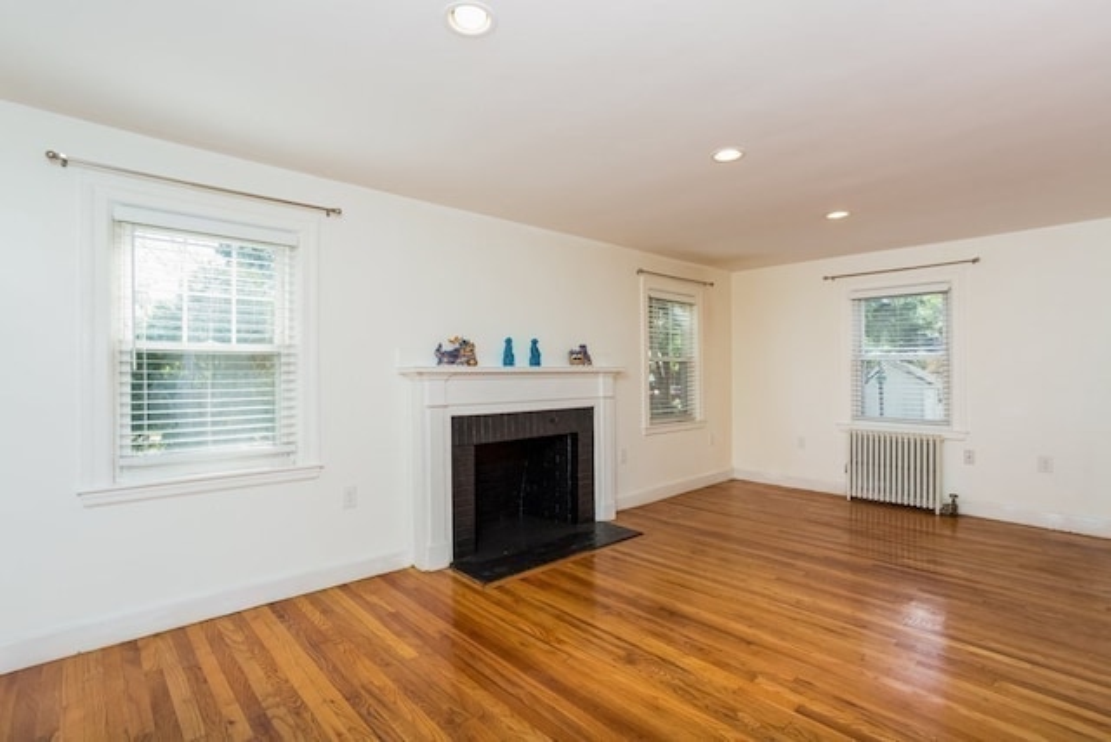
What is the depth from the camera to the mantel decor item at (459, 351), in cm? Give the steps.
Edges: (434, 352), (476, 352)
True size across the line of sight ≈ 28.3 cm
Size in pixels = 476 - 434 = 42 px
Focal length ≈ 560 px
Distance from the camera = focal length * true size / size in pixels = 560 * 28.3 / 42 = 377.3 cm
